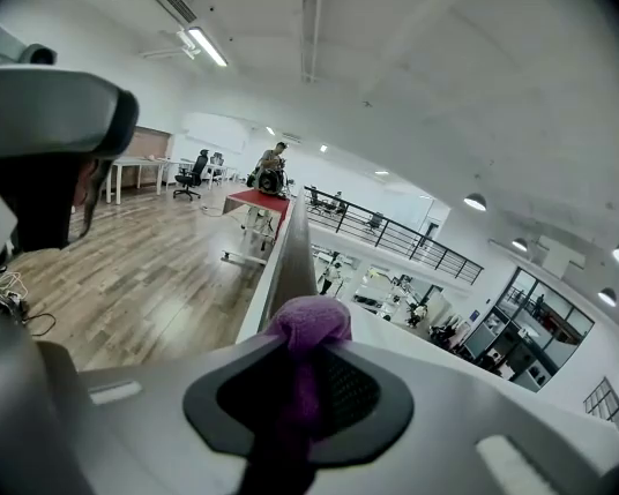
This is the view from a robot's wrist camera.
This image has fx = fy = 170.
Which of the point at (425, 357) and the point at (334, 164) is the camera farther from?
A) the point at (425, 357)
B) the point at (334, 164)
Answer:
B
How far is the point at (425, 357) to the point at (334, 164)?
A) 808cm
B) 171cm
C) 372cm
D) 79cm
Answer:
A
Who's farther from the camera here, the point at (156, 328) or the point at (172, 214)?
A) the point at (172, 214)
B) the point at (156, 328)
Answer:
A
Measured from the camera, is the point at (359, 96) farther than the point at (157, 276)?
A) No
B) Yes
Answer:
B
From where this photo was taken, how far away is the point at (170, 270)?
A) 793cm
B) 253cm
C) 143cm
D) 448cm
Answer:
C
